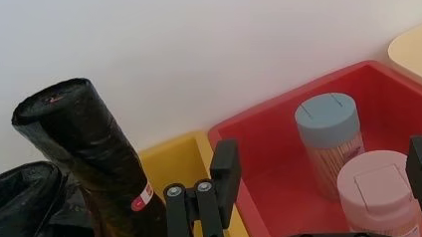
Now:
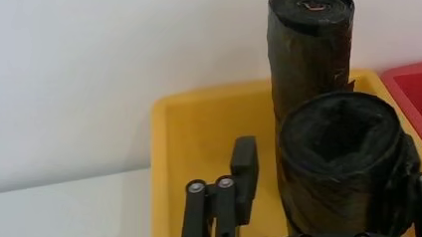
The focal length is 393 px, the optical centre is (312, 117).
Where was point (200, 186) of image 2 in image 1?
on the gripper
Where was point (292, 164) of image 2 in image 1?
moved
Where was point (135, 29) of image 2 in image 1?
out of view
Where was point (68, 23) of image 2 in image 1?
out of view
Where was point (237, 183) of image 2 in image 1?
on the gripper
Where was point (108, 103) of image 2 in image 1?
out of view
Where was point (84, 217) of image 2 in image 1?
out of view
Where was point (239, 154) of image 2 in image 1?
on the gripper
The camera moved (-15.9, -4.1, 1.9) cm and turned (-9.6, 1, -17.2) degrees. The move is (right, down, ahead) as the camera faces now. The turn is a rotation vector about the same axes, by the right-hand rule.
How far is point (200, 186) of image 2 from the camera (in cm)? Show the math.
In image 1: it moves with the camera, so can't triangulate
Depth by eye: about 15.1 cm
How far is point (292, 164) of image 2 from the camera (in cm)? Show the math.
In image 1: it moved, so can't triangulate
Depth by eye: about 15.1 cm
